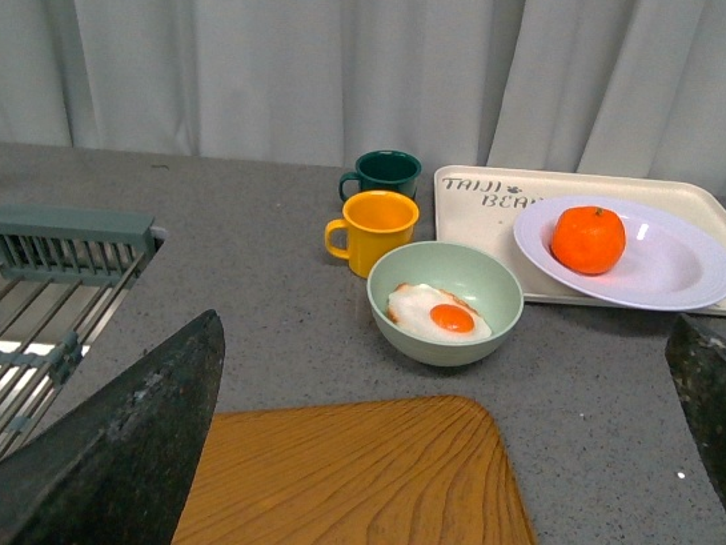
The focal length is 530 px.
**Question:** Quick check: width of the orange at (589, 239), in meters?
**Answer:** The width of the orange at (589, 239) is 0.071 meters.

**Question:** How far back from the lens is the plate, in meters?
**Answer:** The estimated depth of the plate from the camera is 0.585 meters.

**Question:** If I drew a straight line from the plate at (673, 268) to the orange at (589, 239), how long would it be, in meters?
**Answer:** The direct distance between the plate at (673, 268) and the orange at (589, 239) works out to 0.127 meters.

